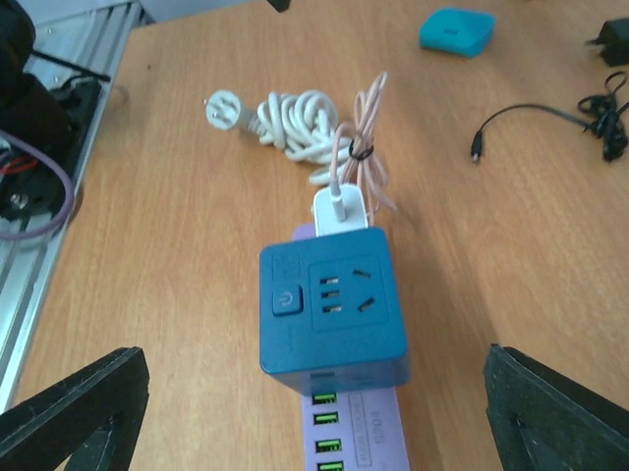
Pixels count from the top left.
| side shift to align with the black adapter at [612, 38] (meters; count left as positive) | -0.25 |
| required vertical end effector shift to the black adapter at [612, 38], wrist frame (meters; use signs: + is up) | +0.08 |
| fingertips → the dark blue plug-in adapter at [332, 333] (meters) | 0.06 |
